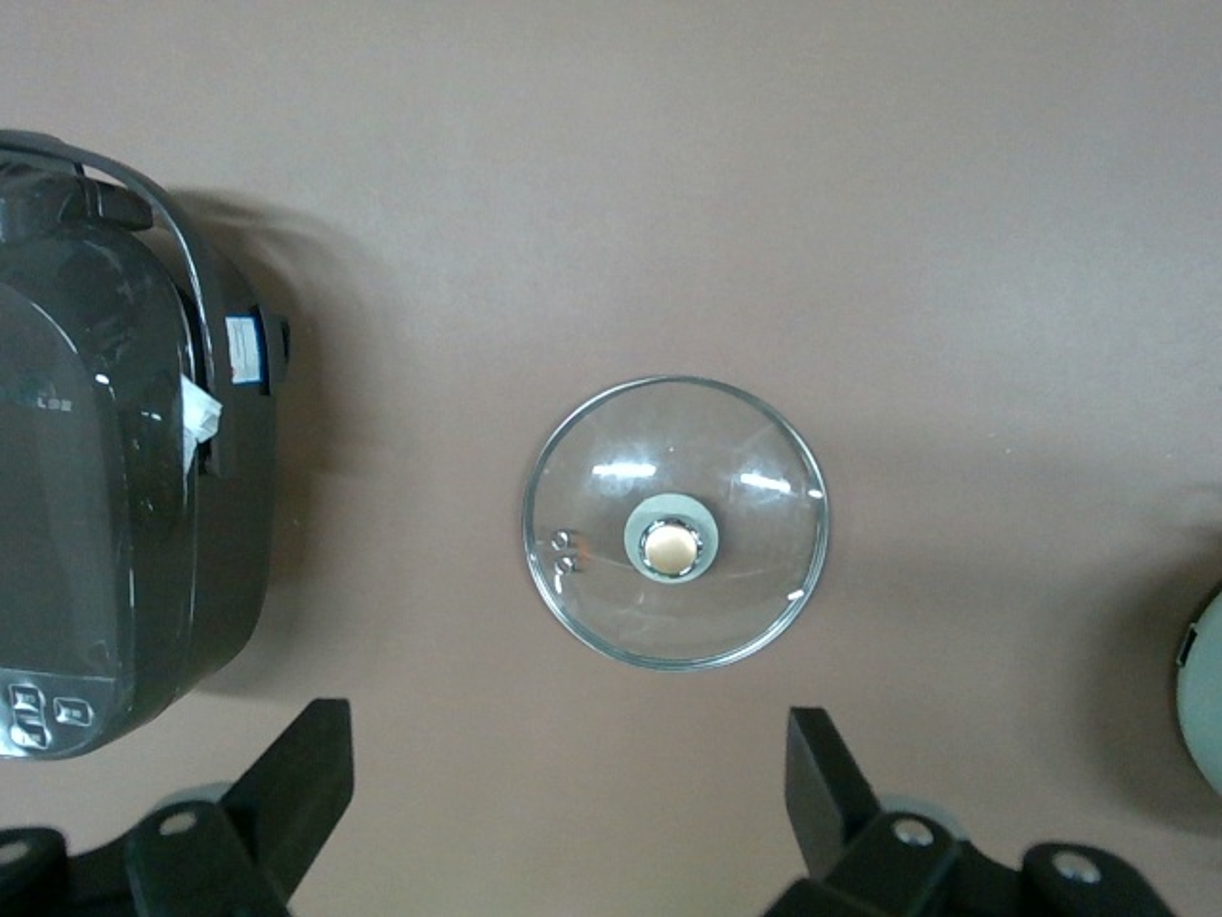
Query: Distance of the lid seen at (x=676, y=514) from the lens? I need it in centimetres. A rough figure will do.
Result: 55 cm.
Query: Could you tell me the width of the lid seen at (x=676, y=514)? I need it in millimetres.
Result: 241 mm.
